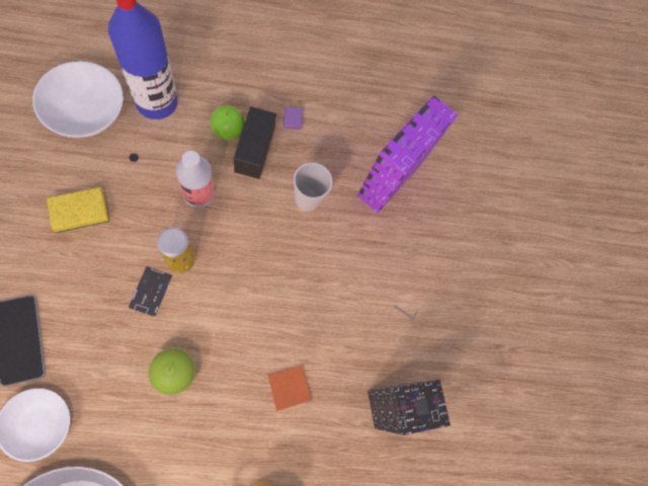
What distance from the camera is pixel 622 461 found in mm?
1049

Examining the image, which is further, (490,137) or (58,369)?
(490,137)

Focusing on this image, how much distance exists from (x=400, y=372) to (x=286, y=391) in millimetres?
226

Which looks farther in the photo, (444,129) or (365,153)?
(365,153)

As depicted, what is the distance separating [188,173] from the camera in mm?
948

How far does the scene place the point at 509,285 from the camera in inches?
44.20

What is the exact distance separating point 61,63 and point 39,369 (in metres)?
0.632

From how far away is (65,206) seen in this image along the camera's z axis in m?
1.015

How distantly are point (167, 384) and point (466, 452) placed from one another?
57.0cm

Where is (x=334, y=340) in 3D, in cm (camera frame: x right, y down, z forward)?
(2.1, 19.1, 103.9)

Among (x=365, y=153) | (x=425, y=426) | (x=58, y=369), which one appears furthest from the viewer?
(x=365, y=153)

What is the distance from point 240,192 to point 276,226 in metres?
0.103

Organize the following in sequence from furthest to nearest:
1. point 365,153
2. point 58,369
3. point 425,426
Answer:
point 365,153, point 58,369, point 425,426

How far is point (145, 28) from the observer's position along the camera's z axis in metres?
0.883

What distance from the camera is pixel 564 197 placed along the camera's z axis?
1.201m

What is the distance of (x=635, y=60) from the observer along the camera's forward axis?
134.3 cm

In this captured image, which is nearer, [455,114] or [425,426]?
[425,426]

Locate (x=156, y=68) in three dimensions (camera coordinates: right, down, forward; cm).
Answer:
(-30.4, -31.6, 96.4)

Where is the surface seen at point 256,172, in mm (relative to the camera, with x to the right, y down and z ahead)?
(-137, -143, 1082)

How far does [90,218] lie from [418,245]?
655 millimetres

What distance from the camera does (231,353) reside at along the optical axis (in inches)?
39.56

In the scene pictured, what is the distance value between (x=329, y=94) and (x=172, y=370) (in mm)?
675

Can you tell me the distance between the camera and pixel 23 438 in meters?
0.913
